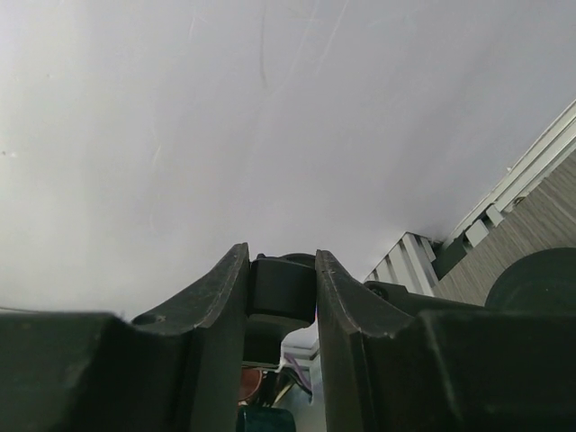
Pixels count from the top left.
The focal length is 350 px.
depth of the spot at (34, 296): 0.465 m
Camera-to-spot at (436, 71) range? 0.279 m
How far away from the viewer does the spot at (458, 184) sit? 0.360 m
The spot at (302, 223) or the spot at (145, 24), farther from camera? the spot at (302, 223)
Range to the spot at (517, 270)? 0.245 m
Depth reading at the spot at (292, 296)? 0.125 m
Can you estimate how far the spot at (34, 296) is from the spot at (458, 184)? 0.542 m
